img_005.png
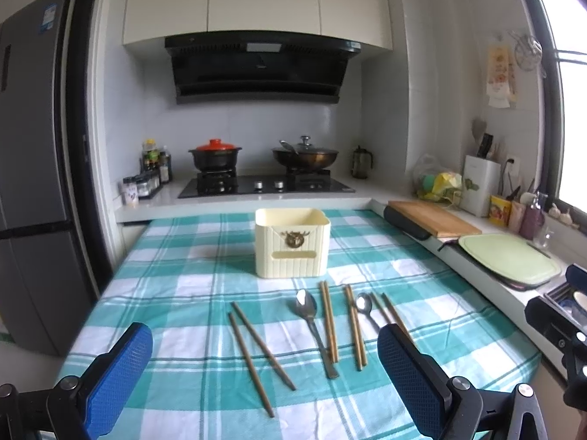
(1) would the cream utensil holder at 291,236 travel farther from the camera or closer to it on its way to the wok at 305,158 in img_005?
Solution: farther
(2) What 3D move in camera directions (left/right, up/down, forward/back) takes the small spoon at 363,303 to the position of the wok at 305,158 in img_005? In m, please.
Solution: left by 0.008 meters; up by 0.499 meters; forward by 0.636 meters
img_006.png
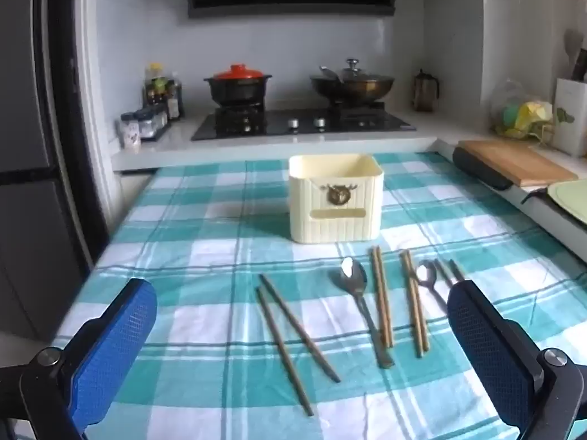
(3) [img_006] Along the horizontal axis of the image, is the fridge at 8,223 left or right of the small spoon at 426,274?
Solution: left
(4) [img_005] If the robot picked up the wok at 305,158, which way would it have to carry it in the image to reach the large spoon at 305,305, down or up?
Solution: down
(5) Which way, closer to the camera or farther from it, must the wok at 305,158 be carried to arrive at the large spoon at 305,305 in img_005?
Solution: closer
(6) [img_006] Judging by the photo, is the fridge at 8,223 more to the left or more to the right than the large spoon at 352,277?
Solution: left
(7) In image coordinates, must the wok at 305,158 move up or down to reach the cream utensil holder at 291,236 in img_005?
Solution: down
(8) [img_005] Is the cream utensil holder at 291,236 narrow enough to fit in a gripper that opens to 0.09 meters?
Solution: no
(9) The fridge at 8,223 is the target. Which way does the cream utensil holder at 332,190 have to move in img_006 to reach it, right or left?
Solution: left
